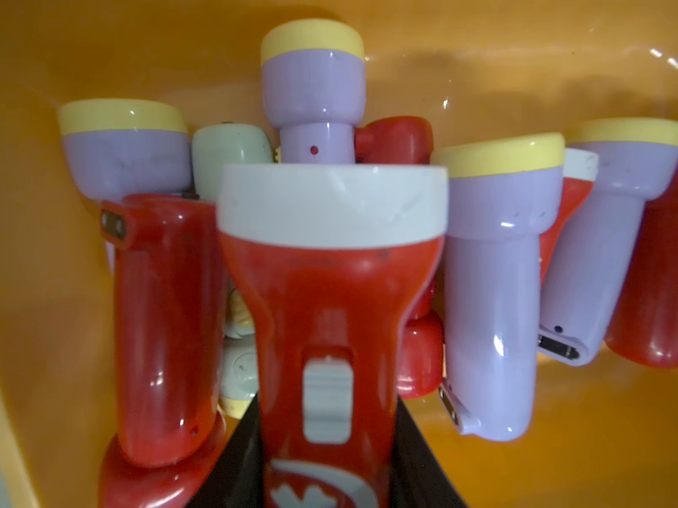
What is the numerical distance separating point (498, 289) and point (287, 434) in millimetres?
98

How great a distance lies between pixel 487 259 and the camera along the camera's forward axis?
0.382ft

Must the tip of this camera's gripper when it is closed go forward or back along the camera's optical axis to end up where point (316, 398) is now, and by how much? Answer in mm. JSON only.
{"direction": "back", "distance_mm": 37}

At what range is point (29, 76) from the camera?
0.097 meters

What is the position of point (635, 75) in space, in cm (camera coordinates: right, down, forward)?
(17.6, -9.9, 16.9)

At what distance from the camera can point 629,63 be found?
6.54 inches

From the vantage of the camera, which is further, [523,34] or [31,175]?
[523,34]

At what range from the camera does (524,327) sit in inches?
4.83

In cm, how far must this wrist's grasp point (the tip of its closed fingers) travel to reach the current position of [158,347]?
6.3

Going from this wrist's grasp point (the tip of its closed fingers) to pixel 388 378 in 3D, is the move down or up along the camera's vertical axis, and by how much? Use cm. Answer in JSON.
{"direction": "up", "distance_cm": 2.3}

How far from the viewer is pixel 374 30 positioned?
133 millimetres

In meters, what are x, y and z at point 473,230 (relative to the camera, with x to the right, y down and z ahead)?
(0.053, -0.009, 0.113)

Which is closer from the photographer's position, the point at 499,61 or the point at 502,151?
the point at 502,151

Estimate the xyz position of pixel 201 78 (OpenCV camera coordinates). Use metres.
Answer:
(-0.067, -0.080, 0.135)

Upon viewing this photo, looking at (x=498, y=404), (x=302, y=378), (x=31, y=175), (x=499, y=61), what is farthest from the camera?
(x=499, y=61)

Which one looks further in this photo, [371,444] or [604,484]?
[604,484]

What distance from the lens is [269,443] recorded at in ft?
0.221

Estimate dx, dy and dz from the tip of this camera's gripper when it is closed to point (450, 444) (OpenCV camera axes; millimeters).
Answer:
(73, 66, 91)

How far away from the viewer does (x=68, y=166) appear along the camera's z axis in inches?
4.24

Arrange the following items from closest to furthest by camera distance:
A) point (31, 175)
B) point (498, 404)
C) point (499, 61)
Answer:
point (31, 175)
point (498, 404)
point (499, 61)

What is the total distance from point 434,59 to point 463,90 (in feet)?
0.077

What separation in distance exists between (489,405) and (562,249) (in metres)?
0.097

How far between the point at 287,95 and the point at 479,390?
0.147 m

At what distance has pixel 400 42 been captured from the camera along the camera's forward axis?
0.465 ft

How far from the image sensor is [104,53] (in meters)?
0.111

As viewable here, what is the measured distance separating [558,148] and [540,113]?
80mm

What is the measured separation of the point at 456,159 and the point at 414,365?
0.304 feet
